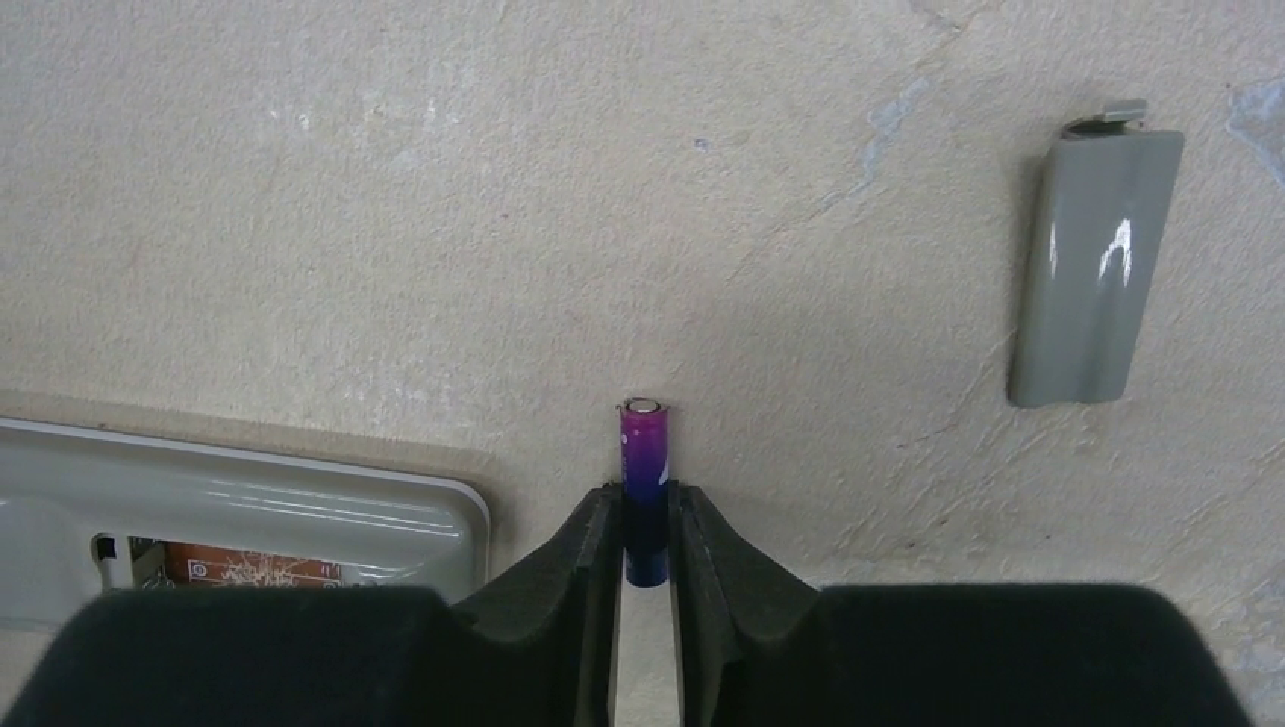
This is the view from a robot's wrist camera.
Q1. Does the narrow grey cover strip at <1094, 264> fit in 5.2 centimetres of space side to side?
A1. yes

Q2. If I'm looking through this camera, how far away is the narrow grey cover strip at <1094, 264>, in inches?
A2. 5.1 inches, roughly.

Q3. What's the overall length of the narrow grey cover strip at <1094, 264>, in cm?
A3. 5.9 centimetres, roughly.

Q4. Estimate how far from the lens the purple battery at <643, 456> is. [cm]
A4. It's roughly 14.0 centimetres from the lens.

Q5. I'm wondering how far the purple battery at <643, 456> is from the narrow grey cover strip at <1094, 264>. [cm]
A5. Around 9.8 centimetres, point to point.

